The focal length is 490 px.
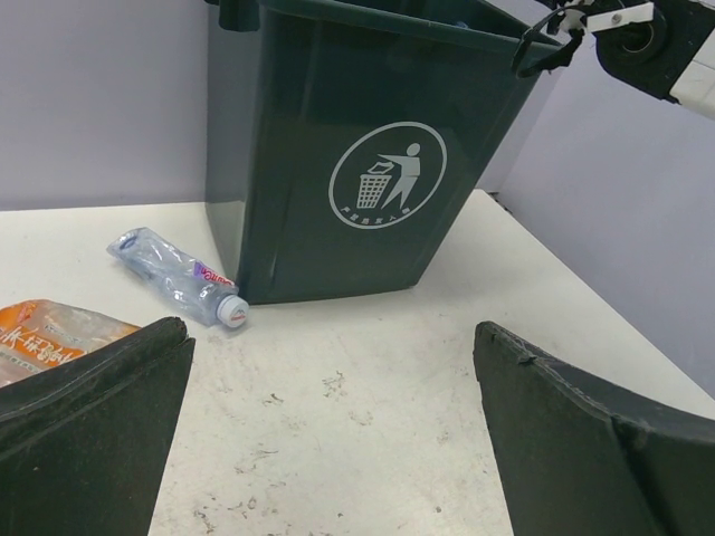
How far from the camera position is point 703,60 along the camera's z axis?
0.314 metres

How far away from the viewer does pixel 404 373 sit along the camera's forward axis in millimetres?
558

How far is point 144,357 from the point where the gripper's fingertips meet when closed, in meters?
0.055

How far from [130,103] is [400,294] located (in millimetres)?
416

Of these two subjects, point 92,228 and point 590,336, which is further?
point 590,336

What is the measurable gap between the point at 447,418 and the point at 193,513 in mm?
272

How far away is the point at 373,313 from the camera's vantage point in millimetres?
622

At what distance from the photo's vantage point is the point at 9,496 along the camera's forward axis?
0.069 metres

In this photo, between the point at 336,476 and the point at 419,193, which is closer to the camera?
the point at 336,476

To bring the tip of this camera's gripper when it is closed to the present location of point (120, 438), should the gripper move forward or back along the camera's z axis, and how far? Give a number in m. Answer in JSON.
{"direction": "back", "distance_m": 0.047}

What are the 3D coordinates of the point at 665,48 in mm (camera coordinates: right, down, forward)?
(203, -145, 322)

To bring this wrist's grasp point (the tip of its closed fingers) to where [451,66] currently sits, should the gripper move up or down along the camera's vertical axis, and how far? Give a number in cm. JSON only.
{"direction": "up", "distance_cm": 19.3}

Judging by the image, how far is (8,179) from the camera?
563mm

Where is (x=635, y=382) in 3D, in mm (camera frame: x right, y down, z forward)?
(375, 155, 655)

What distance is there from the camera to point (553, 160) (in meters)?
0.910

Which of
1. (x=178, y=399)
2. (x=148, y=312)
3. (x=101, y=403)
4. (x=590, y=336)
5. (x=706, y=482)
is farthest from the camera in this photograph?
(x=590, y=336)

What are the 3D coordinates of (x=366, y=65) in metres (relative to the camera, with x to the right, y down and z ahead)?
(0.007, -0.164, 0.392)

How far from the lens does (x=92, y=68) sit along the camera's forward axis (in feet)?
1.741

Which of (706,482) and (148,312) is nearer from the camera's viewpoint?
(706,482)

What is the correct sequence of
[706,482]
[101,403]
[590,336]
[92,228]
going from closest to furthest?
[706,482], [101,403], [92,228], [590,336]

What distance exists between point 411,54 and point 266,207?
19.0 cm

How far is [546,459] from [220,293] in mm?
471

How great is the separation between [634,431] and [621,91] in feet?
2.869

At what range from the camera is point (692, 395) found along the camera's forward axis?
666 mm

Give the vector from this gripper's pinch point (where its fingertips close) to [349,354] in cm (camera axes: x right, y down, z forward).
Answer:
(-0.1, 8.1, 40.8)

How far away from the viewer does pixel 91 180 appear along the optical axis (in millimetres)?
610

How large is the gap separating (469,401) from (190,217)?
0.440 metres
